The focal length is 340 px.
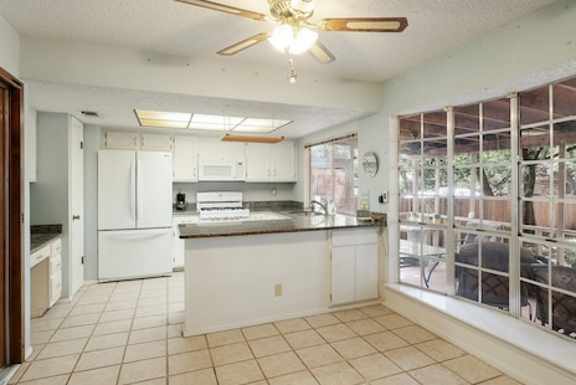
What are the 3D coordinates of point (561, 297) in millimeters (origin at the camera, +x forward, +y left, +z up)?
(2261, -1908, -729)

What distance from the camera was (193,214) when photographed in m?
5.37

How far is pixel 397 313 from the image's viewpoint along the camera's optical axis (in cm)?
341

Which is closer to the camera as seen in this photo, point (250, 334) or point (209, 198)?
point (250, 334)

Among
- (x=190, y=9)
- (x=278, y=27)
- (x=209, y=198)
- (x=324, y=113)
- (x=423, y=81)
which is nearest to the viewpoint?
(x=278, y=27)

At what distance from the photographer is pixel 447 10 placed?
6.84ft

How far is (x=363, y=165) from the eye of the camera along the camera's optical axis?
395cm

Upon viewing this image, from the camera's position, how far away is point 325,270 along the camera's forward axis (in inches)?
140

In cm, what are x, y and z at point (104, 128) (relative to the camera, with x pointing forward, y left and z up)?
(495, 249, 88)

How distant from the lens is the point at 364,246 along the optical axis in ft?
12.0

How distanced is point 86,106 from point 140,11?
173 centimetres

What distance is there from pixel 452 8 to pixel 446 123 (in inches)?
50.1

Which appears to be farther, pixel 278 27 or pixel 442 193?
pixel 442 193

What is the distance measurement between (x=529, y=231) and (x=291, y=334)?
6.91ft

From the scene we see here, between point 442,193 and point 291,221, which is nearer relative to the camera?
point 442,193

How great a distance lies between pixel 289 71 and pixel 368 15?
1.22m

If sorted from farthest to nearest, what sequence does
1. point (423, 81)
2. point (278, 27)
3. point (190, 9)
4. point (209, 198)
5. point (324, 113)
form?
point (209, 198), point (324, 113), point (423, 81), point (190, 9), point (278, 27)

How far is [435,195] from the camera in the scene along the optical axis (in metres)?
3.21

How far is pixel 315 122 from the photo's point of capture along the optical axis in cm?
433

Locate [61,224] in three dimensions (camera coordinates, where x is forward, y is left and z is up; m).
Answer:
(3.99, 2.45, -0.34)

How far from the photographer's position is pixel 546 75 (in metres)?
2.12

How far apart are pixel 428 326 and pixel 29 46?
12.8 feet

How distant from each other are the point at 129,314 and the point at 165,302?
1.38 feet
